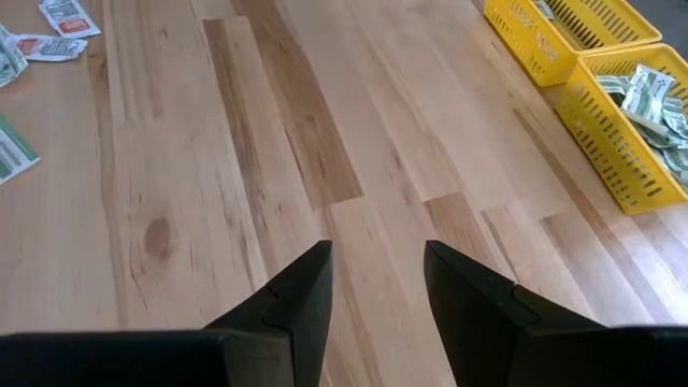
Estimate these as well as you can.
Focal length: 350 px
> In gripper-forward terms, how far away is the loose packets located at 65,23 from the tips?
26.1 centimetres
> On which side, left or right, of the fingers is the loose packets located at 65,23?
left
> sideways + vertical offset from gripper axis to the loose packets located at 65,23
28.0 centimetres left, then 9.3 centimetres up
